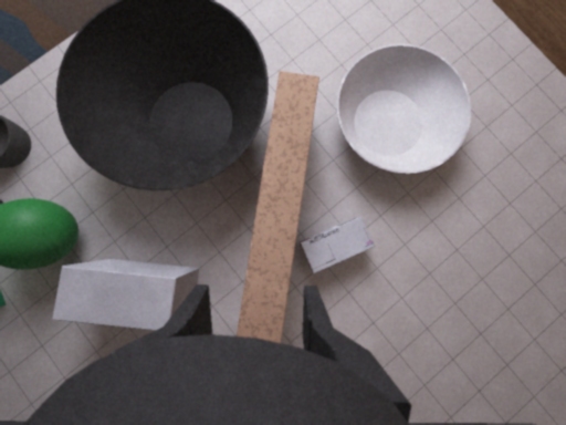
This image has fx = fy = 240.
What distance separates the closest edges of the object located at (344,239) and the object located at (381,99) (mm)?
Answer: 50 millimeters
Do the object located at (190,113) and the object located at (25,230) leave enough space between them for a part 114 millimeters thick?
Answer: nope
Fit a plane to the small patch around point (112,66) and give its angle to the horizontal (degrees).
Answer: 57 degrees
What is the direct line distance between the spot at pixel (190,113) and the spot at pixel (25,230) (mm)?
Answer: 183 millimeters
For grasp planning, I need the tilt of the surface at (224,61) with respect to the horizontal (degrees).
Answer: 52 degrees
